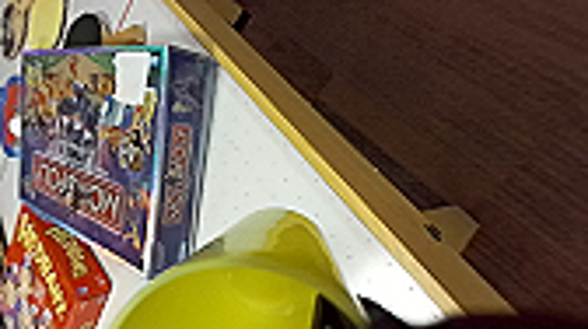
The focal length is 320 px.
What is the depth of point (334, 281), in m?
0.10
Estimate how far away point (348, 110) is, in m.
1.08
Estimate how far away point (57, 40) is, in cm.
63.8
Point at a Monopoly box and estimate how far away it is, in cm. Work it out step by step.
Pixel: (117, 110)
Endpoints: (119, 47), (119, 253)
Size in the image = 253 - 47 = 206 px
Real size ≈ 25.5 cm
Distance = focal length × real size / size in the image = 320 × 25.5 / 206 = 39.6 cm
